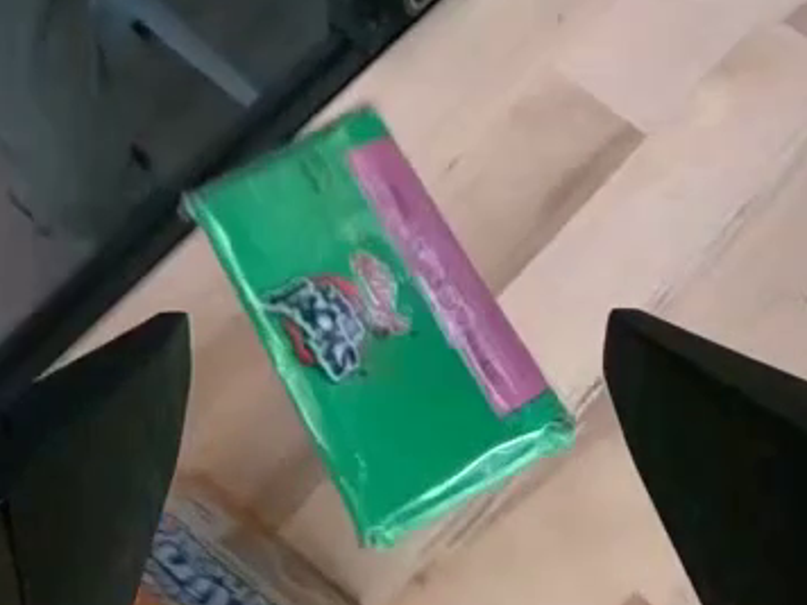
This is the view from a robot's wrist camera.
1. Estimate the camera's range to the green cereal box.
135 millimeters.
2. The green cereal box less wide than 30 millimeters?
No.
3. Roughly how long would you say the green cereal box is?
74 millimeters.
